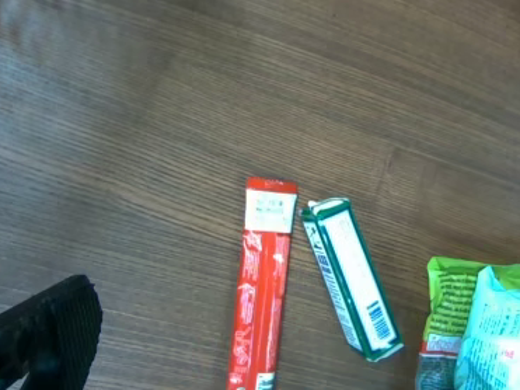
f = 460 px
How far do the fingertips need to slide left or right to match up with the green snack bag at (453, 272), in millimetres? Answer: right 85mm
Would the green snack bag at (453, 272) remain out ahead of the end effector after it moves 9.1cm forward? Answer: yep
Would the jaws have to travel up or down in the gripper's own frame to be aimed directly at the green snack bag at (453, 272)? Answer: down
